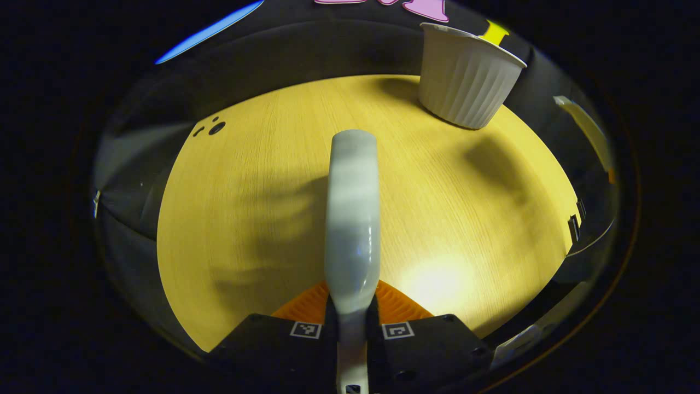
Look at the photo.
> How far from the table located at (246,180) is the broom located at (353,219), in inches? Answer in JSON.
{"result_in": 8.0}
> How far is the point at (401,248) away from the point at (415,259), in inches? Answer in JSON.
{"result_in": 0.8}
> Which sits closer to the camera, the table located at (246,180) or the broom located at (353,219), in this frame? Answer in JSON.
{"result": "broom"}
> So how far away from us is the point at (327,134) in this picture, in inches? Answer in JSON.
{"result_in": 10.0}
